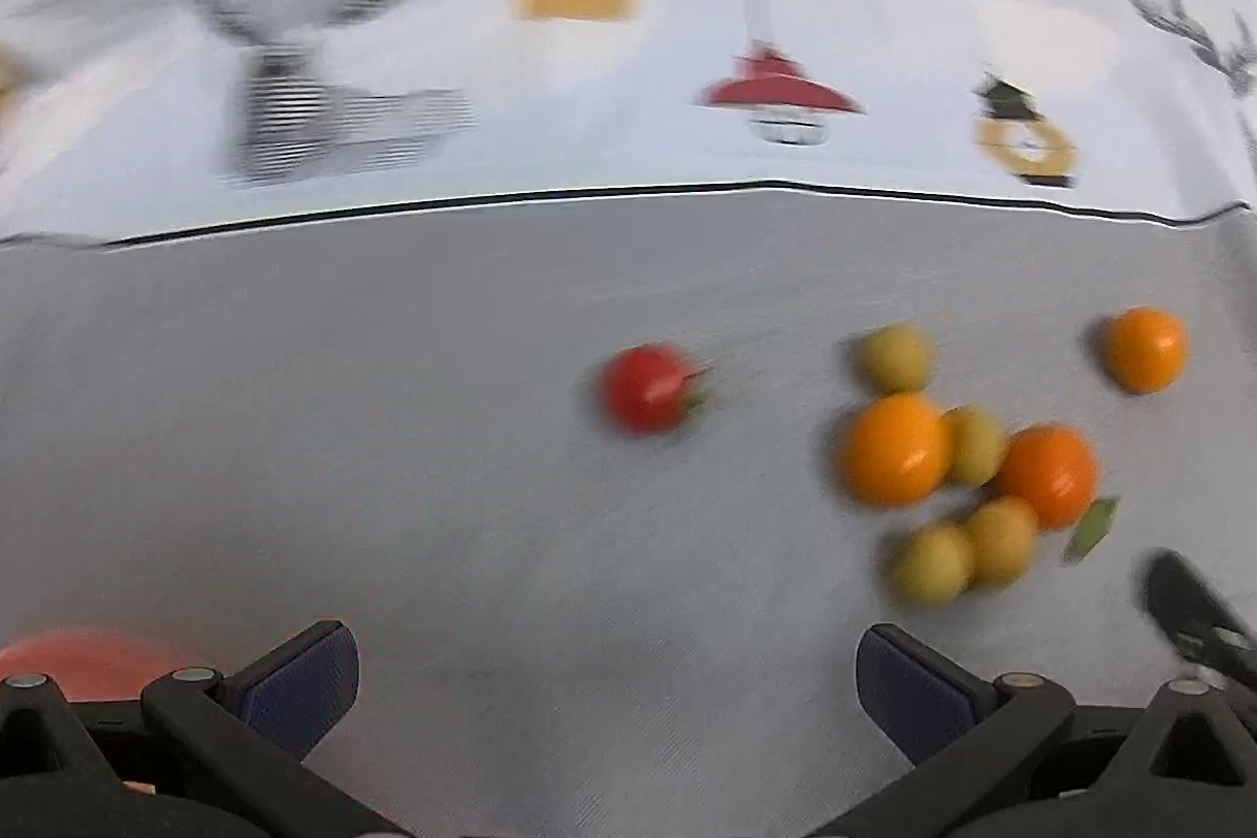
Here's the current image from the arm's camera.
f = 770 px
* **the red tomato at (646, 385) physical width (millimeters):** 34
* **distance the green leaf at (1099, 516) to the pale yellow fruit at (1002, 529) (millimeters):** 65
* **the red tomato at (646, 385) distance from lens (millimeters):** 260
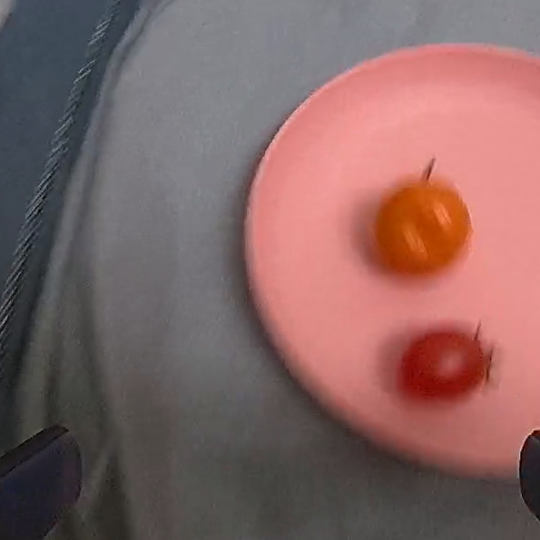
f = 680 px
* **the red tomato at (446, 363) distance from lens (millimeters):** 235
